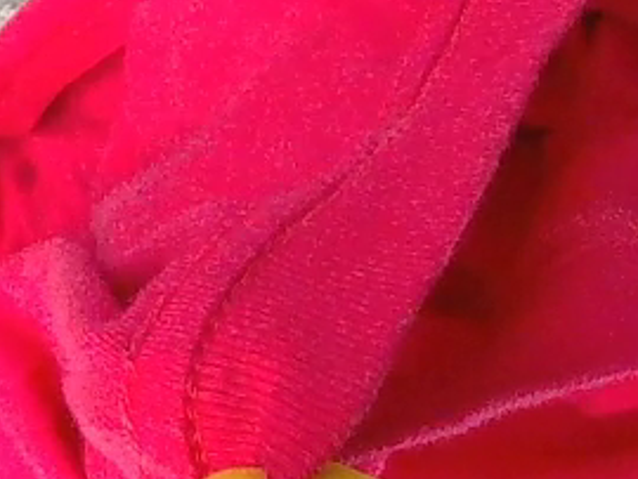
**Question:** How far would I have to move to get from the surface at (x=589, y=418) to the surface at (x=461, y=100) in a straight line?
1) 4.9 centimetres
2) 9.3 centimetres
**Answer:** 2

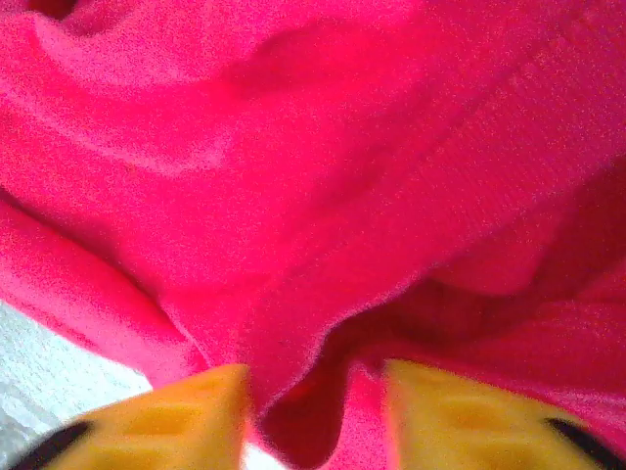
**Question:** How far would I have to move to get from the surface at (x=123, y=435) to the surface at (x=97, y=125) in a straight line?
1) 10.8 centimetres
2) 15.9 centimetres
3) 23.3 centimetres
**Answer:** 1

